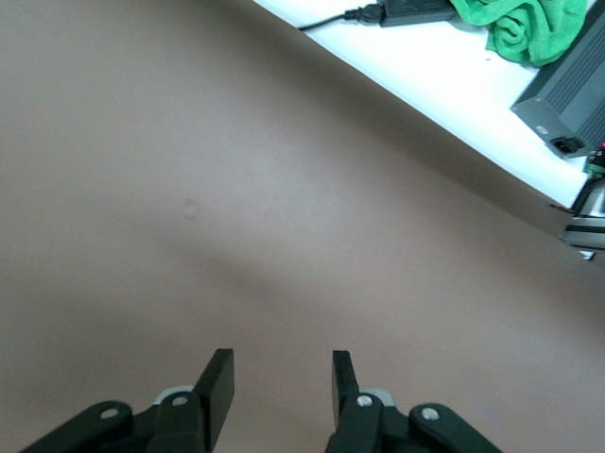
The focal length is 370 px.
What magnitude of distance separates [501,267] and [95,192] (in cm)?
58.1

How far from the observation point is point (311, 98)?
1.635 ft

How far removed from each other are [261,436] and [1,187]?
483mm

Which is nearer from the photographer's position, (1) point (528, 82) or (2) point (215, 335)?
(2) point (215, 335)

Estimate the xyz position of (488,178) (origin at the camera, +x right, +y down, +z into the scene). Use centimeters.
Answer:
(26.7, -7.6, 53.2)

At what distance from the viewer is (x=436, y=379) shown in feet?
1.787

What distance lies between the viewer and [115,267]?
1.594 ft

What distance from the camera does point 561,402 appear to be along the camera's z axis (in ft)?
1.870

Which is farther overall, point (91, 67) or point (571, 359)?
point (571, 359)

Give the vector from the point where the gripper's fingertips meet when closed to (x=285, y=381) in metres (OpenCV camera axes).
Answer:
(-0.017, 0.154, 0.356)

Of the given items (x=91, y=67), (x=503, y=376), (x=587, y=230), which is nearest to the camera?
(x=91, y=67)

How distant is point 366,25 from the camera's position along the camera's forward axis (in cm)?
50.7

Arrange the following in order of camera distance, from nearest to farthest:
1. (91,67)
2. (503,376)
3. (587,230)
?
(91,67)
(587,230)
(503,376)

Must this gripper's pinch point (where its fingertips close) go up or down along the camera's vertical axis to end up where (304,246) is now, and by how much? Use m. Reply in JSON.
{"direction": "up", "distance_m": 0.040}

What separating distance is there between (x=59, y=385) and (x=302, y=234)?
0.385m

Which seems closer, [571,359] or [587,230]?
[587,230]

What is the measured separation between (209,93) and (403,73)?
272 millimetres

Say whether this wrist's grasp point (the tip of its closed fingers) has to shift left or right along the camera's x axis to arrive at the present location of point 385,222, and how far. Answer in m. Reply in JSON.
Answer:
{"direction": "right", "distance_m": 0.124}

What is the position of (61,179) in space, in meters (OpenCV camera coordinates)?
(-0.317, -0.066, 0.472)

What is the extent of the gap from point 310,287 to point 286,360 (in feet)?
0.359

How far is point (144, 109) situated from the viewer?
477mm

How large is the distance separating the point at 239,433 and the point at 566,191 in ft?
2.000

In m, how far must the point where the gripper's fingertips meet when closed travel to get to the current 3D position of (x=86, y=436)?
0.084

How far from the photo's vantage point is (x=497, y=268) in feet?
1.783

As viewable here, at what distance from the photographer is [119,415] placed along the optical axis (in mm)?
105

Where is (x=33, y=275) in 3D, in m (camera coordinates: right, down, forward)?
(-0.356, 0.058, 0.476)

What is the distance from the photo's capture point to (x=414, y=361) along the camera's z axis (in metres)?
0.539
